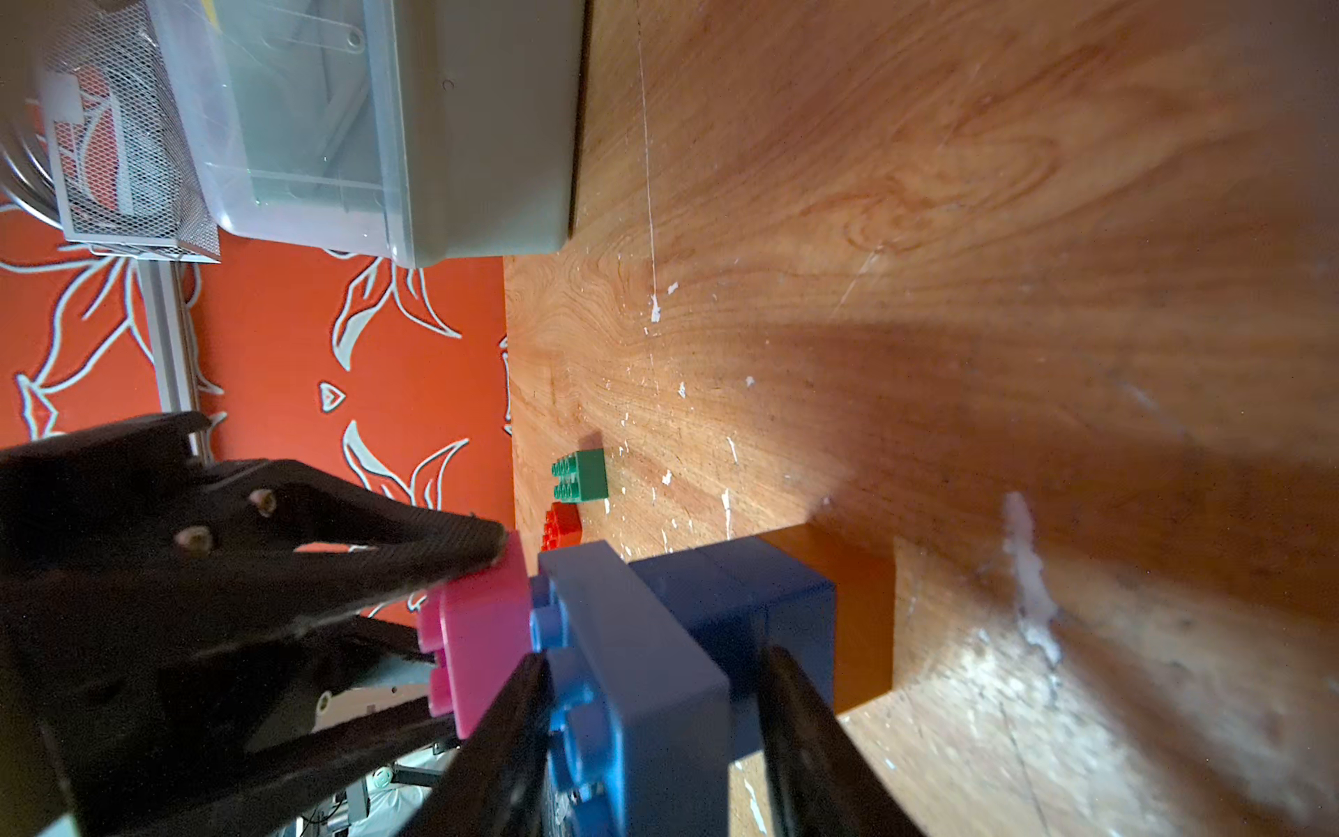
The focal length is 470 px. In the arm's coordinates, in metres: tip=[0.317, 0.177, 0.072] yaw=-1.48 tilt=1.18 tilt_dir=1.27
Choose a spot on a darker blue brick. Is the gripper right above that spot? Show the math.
Darker blue brick: at (738, 616)
Spot straight below the gripper: (826, 626)
Offset right in the image: about 0.005 m, ignoring height (the point only appears left of the landing spot because of the viewpoint)
Offset up in the image: about 0.011 m
Image right, in the arm's axes = (cos(yaw), sin(yaw)) = (cos(-1.48), sin(-1.48)) = (0.091, -0.996)
Image up, in the arm's axes = (-sin(yaw), cos(yaw)) = (0.996, 0.091)
Move = offset right * image right + offset up * image up = 0.005 * (0.091, -0.996) + 0.011 * (0.996, 0.091) = (0.011, -0.004) m
New position = tip + move = (0.317, 0.177) + (0.011, -0.004) = (0.328, 0.173) m
Distance to move = sqrt(0.011^2 + (-0.004)^2) = 0.012 m
Lined up (within 0.02 m)? 0.012 < 0.02, so yes
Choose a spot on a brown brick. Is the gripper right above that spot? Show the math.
Brown brick: at (856, 616)
Spot straight below the gripper: (826, 626)
Offset right in the image: about 0.005 m
Offset up in the image: about 0.004 m
Image right, in the arm's axes = (cos(yaw), sin(yaw)) = (cos(-1.48), sin(-1.48)) = (0.091, -0.996)
Image up, in the arm's axes = (-sin(yaw), cos(yaw)) = (0.996, 0.091)
Move = offset right * image right + offset up * image up = 0.005 * (0.091, -0.996) + 0.004 * (0.996, 0.091) = (0.004, -0.005) m
New position = tip + move = (0.317, 0.177) + (0.004, -0.005) = (0.321, 0.172) m
Distance to move = sqrt(0.004^2 + (-0.005)^2) = 0.006 m
Lined up (within 0.02 m)? 0.006 < 0.02, so yes
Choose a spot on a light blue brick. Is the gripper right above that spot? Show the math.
Light blue brick: at (638, 672)
Spot straight below the gripper: (826, 626)
Offset right in the image: about 0.015 m, ignoring height (the point only appears left of the landing spot because of the viewpoint)
Offset up in the image: about 0.012 m, ignoring height (the point only appears below the landing spot because of the viewpoint)
Image right, in the arm's axes = (cos(yaw), sin(yaw)) = (cos(-1.48), sin(-1.48)) = (0.091, -0.996)
Image up, in the arm's axes = (-sin(yaw), cos(yaw)) = (0.996, 0.091)
Move = offset right * image right + offset up * image up = 0.015 * (0.091, -0.996) + 0.012 * (0.996, 0.091) = (0.013, -0.014) m
New position = tip + move = (0.317, 0.177) + (0.013, -0.014) = (0.330, 0.163) m
Distance to move = sqrt(0.013^2 + (-0.014)^2) = 0.019 m
Lined up (within 0.02 m)? 0.019 < 0.02, so yes
